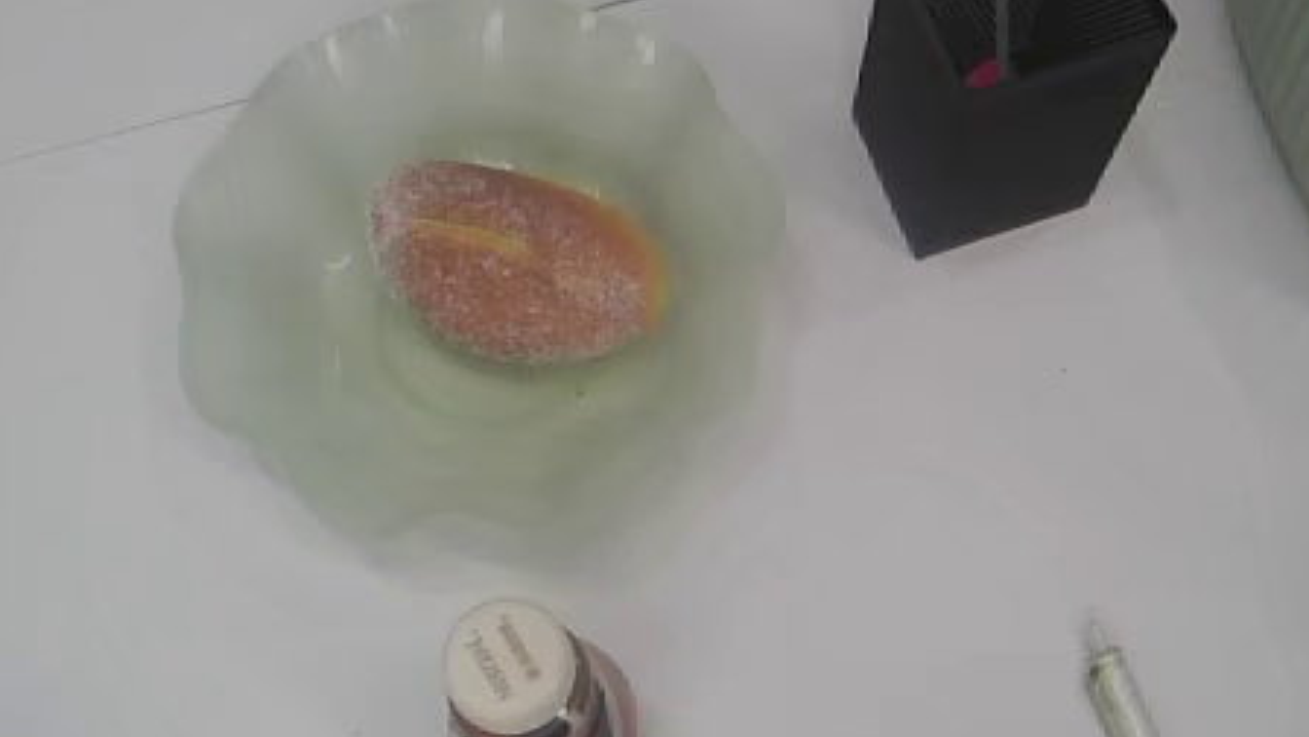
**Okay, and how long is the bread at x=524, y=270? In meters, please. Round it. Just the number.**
0.11

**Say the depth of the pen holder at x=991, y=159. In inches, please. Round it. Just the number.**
20

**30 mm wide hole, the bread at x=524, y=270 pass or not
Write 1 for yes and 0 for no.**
0

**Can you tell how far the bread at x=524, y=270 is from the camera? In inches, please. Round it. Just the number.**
20

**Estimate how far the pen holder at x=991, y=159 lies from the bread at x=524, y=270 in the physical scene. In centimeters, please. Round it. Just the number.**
17

